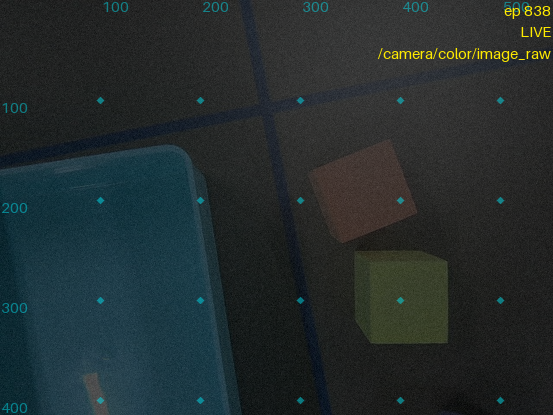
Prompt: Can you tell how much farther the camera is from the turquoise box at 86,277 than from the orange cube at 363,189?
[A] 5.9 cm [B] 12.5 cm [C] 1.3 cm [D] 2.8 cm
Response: A

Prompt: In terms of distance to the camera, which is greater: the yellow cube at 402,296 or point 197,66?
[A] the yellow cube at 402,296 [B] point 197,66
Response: B

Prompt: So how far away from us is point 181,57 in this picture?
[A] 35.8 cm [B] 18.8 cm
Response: A

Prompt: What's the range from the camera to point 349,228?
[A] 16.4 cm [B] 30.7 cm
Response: B

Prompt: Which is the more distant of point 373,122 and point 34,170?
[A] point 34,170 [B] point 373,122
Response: B

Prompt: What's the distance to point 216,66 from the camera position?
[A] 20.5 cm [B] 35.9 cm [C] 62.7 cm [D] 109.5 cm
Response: B

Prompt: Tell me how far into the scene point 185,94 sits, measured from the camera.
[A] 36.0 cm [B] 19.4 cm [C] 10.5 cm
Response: A

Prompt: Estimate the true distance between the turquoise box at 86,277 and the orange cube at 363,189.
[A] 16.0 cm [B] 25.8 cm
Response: B

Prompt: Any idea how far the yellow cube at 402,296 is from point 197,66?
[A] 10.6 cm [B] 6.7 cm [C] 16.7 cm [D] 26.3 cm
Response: D

